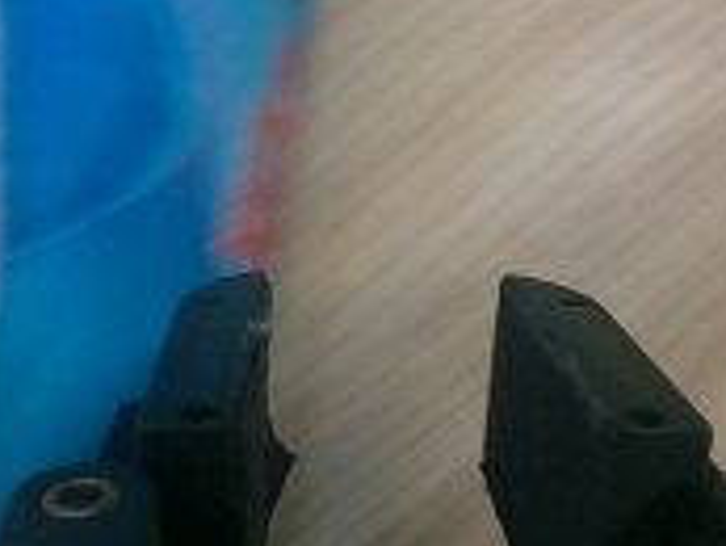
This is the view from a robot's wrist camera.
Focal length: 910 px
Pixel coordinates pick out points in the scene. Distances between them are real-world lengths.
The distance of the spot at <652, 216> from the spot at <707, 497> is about 0.086 m.
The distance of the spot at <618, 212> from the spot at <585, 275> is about 0.013 m.
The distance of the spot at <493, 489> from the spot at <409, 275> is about 0.057 m.
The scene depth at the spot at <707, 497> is 0.072 m.
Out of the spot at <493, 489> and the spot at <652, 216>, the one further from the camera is the spot at <652, 216>.
